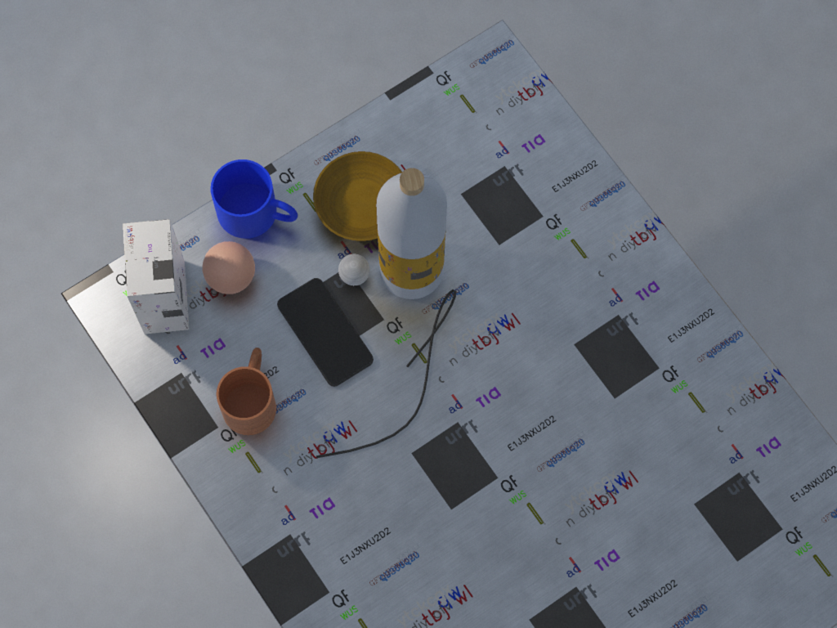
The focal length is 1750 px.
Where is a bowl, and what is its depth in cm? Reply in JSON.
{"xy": [352, 193], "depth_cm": 243.2}
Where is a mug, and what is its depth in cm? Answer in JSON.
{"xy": [247, 397], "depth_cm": 233.6}
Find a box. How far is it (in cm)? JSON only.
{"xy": [155, 276], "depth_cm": 223.2}
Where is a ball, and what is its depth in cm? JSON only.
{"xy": [354, 269], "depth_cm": 235.6}
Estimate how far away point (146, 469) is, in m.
2.93
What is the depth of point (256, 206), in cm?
242.5
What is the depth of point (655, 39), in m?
3.19
